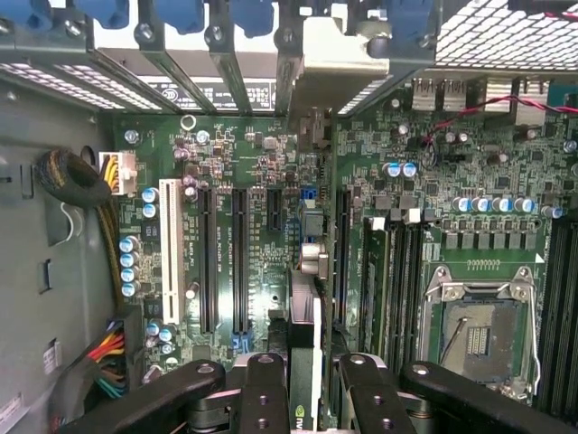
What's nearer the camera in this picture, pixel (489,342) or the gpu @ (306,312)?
The gpu @ (306,312).
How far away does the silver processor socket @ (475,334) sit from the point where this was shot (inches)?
9.2 in.
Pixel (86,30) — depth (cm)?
10.0 cm.
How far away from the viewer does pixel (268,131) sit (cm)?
21.3 cm.
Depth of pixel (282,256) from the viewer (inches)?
8.8 in.
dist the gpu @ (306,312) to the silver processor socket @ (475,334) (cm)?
16.4 cm.
